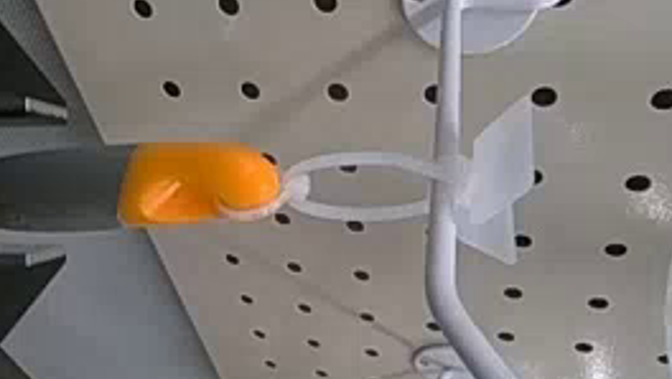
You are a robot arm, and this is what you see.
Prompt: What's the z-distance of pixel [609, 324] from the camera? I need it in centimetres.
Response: 21.1 centimetres

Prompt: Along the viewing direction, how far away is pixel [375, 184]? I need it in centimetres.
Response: 19.0 centimetres

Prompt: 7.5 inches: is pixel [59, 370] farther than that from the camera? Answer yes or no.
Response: yes

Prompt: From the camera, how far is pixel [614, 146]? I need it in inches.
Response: 6.3 inches

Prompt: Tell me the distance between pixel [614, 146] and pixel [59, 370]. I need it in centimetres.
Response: 47.7 centimetres

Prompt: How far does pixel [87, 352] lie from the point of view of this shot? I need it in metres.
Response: 0.423 metres

